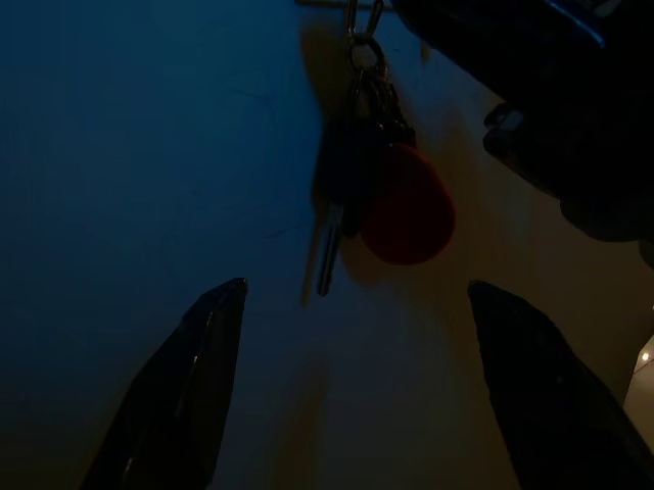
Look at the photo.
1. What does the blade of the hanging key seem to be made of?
It seems to be made of metal.
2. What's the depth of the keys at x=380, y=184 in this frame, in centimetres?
15.5
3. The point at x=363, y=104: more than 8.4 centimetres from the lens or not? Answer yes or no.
yes
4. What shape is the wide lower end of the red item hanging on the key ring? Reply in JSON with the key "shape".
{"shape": "rounded"}
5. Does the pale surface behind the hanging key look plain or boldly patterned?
Mostly plain
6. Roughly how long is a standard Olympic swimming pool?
An Olympic swimming pool is 50 metres long.
